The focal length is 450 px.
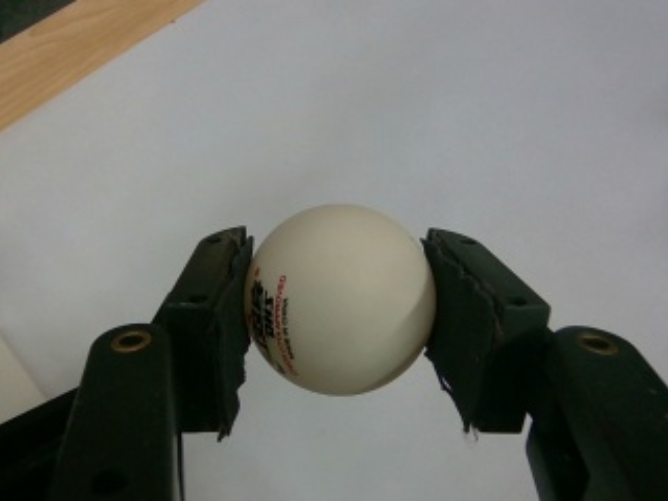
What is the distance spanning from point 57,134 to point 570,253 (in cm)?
34.2

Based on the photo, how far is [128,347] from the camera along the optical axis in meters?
0.068

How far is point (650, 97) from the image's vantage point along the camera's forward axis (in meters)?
0.347

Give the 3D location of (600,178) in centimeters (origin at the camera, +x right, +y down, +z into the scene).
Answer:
(17.6, -4.8, 31.6)

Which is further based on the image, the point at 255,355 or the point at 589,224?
the point at 589,224

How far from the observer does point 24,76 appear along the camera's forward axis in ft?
1.091

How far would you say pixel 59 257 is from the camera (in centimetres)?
25.8

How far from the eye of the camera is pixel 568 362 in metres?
0.068

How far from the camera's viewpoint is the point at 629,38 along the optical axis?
367mm

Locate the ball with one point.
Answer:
[339, 301]

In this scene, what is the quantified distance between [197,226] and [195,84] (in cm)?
11.2

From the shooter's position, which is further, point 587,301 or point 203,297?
point 587,301

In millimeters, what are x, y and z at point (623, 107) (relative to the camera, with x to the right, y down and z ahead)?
(206, -102, 341)

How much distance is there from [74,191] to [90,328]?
0.093 metres

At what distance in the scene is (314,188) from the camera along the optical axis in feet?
0.959

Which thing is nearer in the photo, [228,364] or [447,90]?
[228,364]

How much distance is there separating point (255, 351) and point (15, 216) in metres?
0.174

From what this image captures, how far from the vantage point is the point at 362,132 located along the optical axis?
1.025 feet
